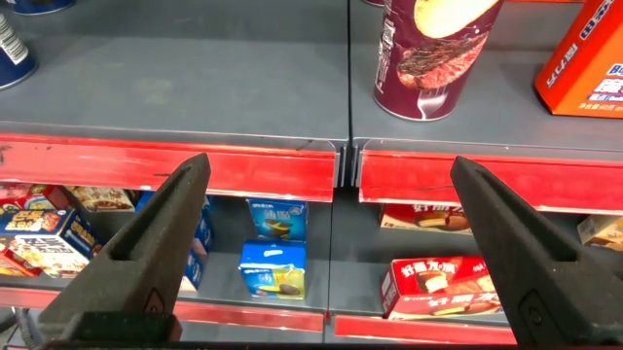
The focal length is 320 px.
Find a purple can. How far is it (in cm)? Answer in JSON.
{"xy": [435, 29], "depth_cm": 18.6}
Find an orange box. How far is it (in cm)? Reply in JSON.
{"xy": [578, 84], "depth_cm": 21.5}
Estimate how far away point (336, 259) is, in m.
0.606
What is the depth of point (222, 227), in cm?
63.6
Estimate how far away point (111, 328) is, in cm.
6.0
